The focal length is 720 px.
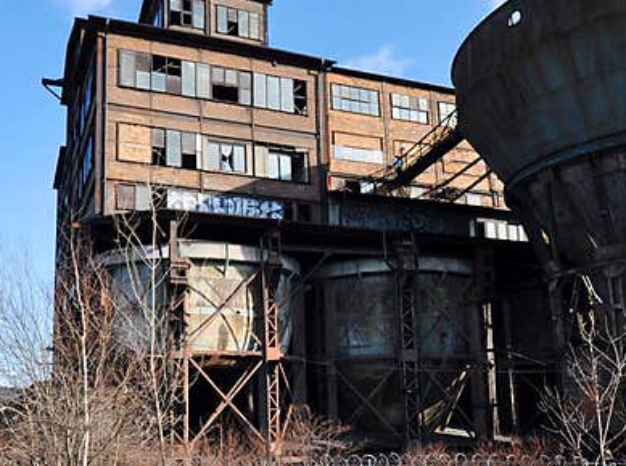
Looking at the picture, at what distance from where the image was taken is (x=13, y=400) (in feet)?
50.6

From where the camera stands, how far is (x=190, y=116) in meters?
28.9

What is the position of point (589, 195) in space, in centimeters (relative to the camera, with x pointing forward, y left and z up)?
(2164, -802, 104)

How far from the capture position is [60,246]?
109ft

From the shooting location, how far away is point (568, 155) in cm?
2179

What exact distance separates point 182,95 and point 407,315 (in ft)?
40.9

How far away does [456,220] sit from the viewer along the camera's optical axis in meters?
32.9

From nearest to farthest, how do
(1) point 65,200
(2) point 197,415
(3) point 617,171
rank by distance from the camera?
(3) point 617,171, (2) point 197,415, (1) point 65,200

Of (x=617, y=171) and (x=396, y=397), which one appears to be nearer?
(x=617, y=171)

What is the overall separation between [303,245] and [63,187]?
1691 cm

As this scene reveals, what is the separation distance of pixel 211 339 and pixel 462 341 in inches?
377

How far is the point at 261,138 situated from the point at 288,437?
13.0 m

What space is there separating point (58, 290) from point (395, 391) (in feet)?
41.0

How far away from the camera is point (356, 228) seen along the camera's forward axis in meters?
27.0

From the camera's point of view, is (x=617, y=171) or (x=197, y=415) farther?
(x=197, y=415)

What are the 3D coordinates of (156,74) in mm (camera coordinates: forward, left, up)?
(28845, 6232, 6204)

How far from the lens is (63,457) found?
1489cm

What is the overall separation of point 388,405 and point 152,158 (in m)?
12.9

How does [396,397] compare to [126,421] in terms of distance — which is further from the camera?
[396,397]

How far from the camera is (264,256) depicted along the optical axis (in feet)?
81.4

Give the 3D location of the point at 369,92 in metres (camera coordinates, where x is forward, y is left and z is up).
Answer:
(34.48, -2.55, 6.47)

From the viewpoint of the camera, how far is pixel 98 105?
1075 inches

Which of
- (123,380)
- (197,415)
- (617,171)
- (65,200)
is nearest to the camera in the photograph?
(123,380)
